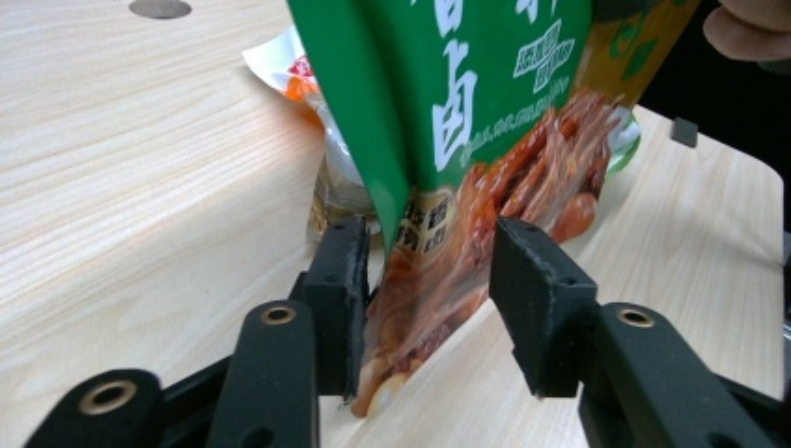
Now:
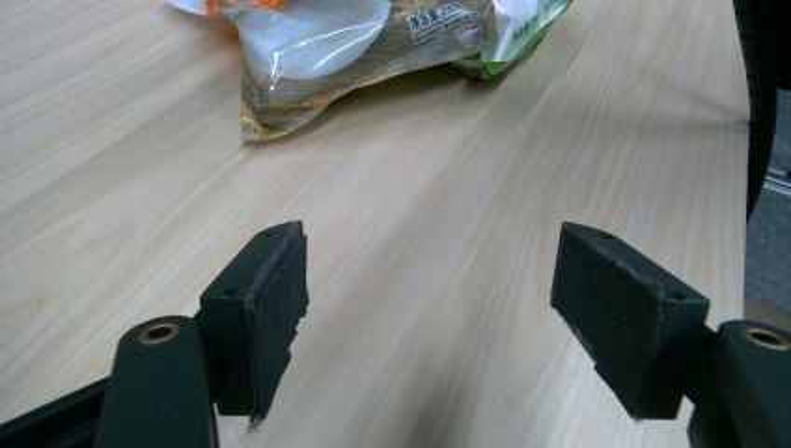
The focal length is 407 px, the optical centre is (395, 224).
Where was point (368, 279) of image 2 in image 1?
[420, 421]
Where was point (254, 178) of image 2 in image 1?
hidden
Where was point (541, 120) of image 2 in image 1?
[594, 266]
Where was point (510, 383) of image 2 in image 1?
out of view
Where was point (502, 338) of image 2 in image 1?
out of view
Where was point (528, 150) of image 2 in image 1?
hidden
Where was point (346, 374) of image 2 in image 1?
out of view
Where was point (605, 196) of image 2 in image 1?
hidden
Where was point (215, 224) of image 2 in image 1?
hidden
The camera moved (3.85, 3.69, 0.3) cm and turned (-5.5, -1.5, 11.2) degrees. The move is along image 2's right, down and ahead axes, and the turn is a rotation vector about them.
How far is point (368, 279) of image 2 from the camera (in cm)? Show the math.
In image 1: (420, 421)
Lens distortion: small
Corrected for the turn = (420, 421) rotated by (5.5, 1.5, -11.2) degrees = (462, 366)
Parallax in x = 462 - 368 = 94 px
Pixels from centre = 462 - 395 = 67 px
Depth = (focal length × move right - pixels from centre × move ahead) / parallax = (407 × 3.85 - 67 × 0.3) / 94 = (1566.95 - 20.1) / 94 = 1546.85 / 94 = 16.5 cm
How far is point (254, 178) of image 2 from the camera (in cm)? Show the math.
In image 1: hidden, so can't triangulate
Estimated depth ≈ 19.7 cm
